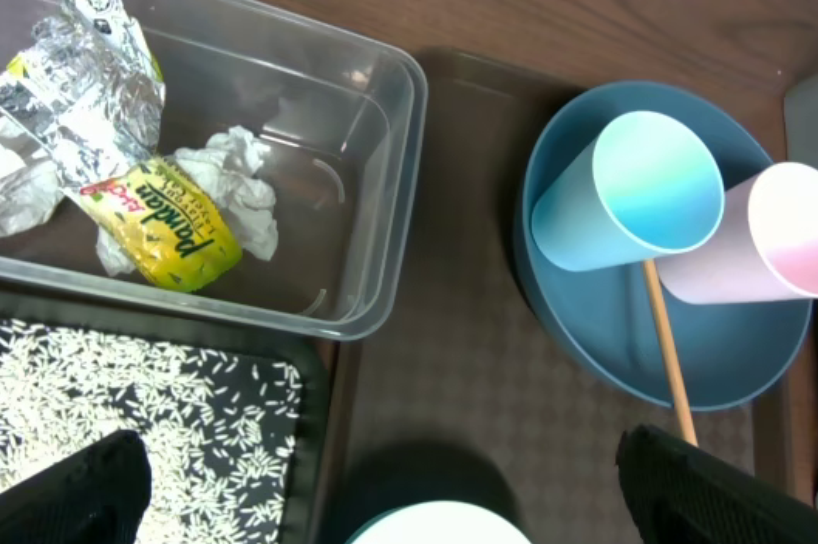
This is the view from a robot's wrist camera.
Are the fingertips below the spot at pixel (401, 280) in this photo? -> yes
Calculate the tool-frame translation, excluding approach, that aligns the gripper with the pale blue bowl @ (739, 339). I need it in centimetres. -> right: 22.9 cm and down: 10.3 cm
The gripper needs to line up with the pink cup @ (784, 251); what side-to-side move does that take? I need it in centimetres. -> right: 23.8 cm
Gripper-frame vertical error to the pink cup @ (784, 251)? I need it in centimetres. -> down: 4.2 cm
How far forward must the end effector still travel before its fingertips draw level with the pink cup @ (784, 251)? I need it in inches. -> 7.9 in
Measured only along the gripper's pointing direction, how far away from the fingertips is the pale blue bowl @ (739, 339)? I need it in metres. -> 0.198 m
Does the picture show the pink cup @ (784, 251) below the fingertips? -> no
